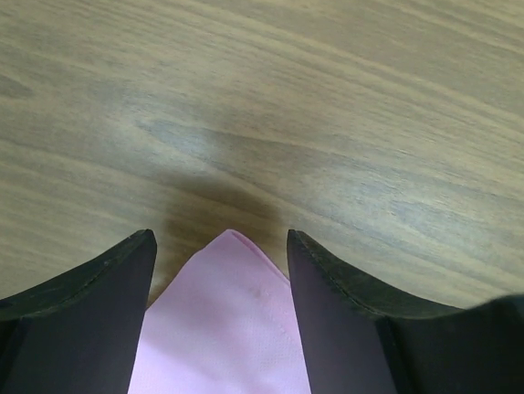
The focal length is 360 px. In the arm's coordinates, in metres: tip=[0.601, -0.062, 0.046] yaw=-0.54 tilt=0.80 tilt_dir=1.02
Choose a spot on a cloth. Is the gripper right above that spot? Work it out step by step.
Cloth: pixel (220, 350)
Spot straight below the gripper: (221, 228)
Gap right in the image ≈ -0.001 m
Gap up in the image ≈ -0.062 m
Image right, in the arm's axes = (cos(yaw), sin(yaw)) = (cos(-0.54), sin(-0.54)) = (0.858, -0.514)
Image up, in the arm's axes = (-sin(yaw), cos(yaw)) = (0.514, 0.858)
Move = gap right × image right + gap up × image up = -0.001 × (0.858, -0.514) + (-0.062) × (0.514, 0.858) = (-0.033, -0.053) m
Goal = tip + move = (0.601, -0.062) + (-0.033, -0.053) = (0.568, -0.115) m
Distance to move = √((-0.033)² + (-0.053)²) = 0.062 m
Lined up (within 0.02 m)? 0.062 ≥ 0.02, so no
